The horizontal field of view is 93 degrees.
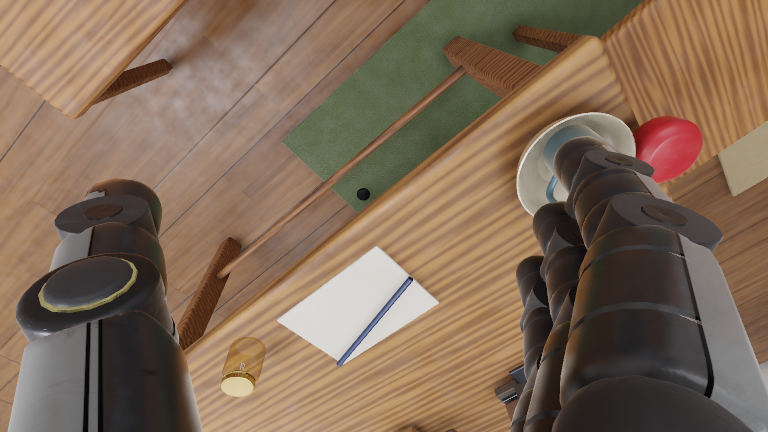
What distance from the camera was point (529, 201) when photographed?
0.581 metres

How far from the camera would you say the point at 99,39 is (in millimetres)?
663

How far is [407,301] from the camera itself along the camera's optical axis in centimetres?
70.7

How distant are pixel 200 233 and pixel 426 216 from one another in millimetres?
1136

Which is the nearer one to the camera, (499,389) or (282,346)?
(282,346)

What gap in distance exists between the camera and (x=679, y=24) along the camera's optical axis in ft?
2.383

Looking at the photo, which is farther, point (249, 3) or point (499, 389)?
point (249, 3)

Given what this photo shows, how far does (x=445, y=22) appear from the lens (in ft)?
3.602

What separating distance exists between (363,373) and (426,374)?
0.146 m

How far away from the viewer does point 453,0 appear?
107.0 centimetres

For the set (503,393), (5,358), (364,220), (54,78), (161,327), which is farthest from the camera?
(5,358)

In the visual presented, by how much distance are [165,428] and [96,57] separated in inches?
33.68

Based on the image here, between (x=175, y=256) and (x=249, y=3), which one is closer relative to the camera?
(x=249, y=3)

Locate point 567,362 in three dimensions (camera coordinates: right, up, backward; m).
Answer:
(0.030, -0.024, -0.060)

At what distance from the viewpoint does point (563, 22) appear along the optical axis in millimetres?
1123

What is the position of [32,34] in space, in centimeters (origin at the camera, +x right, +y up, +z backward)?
(-62.9, 32.5, -65.1)

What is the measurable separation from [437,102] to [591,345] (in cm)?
123.8

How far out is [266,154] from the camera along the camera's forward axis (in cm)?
128.5

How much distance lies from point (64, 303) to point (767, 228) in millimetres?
2383

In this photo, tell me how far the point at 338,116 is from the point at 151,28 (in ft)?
2.029

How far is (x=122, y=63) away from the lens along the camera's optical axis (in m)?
0.689

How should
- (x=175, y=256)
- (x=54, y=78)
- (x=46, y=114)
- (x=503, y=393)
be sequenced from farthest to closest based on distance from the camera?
(x=175, y=256) → (x=46, y=114) → (x=503, y=393) → (x=54, y=78)

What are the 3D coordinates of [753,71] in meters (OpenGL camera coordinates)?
(0.798, 0.312, -0.787)
